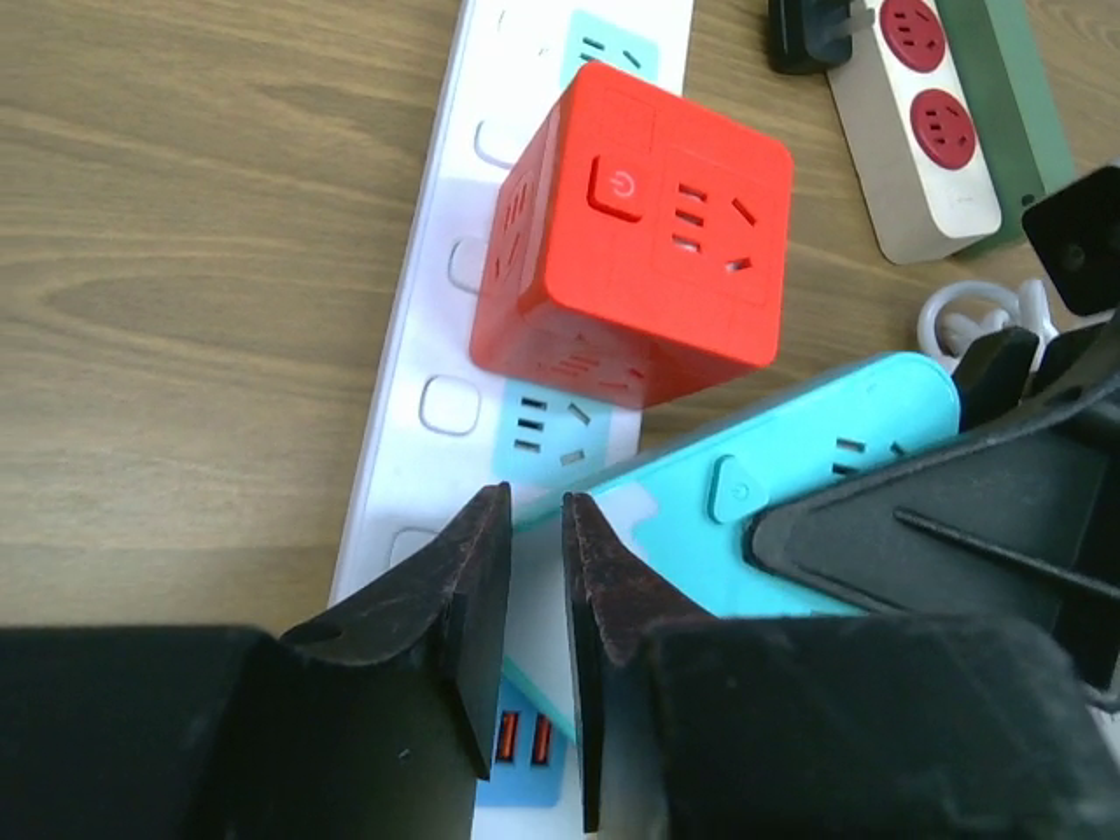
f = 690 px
**To list the long white power strip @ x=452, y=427 after the red cube adaptor when naming things across the image from one edge to the other, which edge, right or left, do you begin at?**
right

**If someone viewed this photo upside down, would the long white power strip look lower than the red cube adaptor to them?**
no

**If the arm must grab whichever item is horizontally nearer the left edge of the image, which does it take, the long white power strip or the black plug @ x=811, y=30?**
the long white power strip

**If the robot turns its camera a little to the left, does the black plug move toward the middle of the view?**
no

**If a cord tied at the lens exactly reached the long white power strip, would it be too short for the black plug?**
yes

